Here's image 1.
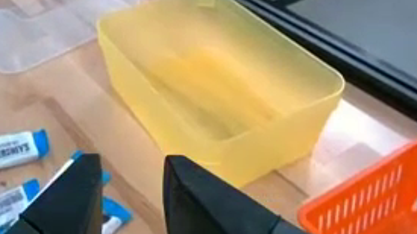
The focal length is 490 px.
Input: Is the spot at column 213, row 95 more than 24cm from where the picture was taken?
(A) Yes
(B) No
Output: A
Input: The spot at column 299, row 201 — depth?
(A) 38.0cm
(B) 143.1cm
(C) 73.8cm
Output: A
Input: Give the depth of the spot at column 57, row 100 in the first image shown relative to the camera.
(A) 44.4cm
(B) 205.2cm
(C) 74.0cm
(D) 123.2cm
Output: A
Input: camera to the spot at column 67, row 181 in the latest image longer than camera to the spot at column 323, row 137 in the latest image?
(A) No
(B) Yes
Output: A
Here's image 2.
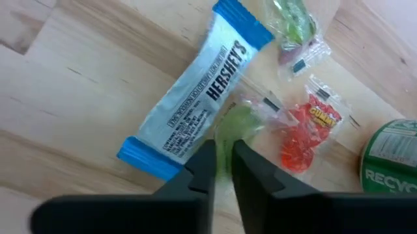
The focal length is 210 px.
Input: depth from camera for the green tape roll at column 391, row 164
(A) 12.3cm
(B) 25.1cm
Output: A
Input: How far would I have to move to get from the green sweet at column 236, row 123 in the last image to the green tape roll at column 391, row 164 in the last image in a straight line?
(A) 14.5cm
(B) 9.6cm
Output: B
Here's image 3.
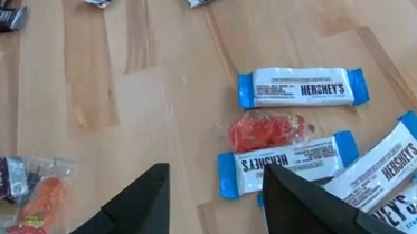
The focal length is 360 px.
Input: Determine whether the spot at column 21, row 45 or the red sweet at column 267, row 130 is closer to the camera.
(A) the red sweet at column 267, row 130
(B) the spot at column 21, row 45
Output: A
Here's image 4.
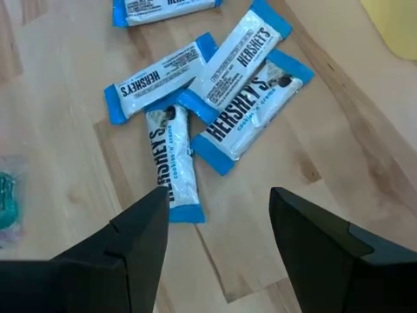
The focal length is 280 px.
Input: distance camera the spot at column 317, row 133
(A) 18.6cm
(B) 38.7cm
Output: A
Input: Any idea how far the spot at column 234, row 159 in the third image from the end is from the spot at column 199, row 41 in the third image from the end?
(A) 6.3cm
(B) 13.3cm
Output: A
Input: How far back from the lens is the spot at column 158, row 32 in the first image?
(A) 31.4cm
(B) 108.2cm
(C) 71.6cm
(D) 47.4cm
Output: D
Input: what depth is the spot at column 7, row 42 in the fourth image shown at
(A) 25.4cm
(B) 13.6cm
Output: A
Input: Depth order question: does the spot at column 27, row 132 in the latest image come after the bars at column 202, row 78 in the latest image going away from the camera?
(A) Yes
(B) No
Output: A
